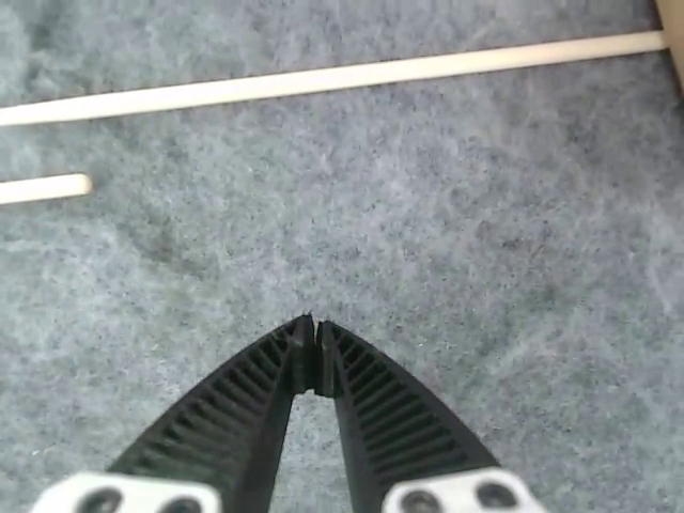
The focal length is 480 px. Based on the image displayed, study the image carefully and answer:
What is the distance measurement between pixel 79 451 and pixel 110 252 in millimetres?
59

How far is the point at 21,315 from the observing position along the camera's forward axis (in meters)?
0.138

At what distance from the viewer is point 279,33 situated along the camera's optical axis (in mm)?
138

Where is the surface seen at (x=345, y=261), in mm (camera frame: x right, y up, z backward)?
(2, -3, -146)

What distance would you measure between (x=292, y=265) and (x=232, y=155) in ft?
0.119

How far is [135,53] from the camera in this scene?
0.443 feet

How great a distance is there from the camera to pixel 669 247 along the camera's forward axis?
15.6 centimetres

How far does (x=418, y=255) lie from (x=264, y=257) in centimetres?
4.7

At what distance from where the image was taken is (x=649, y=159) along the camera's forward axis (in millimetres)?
153

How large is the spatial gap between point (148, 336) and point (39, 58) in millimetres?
83

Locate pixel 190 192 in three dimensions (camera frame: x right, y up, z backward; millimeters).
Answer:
(-42, 17, -140)

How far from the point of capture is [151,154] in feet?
0.452

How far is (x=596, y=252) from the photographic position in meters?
0.154

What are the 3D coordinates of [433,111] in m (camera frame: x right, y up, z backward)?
(0.028, 0.041, -0.145)

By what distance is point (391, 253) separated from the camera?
14.7cm

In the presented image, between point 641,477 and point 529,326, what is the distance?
0.067 m

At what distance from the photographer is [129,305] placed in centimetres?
14.1

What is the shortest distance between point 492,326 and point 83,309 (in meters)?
0.122
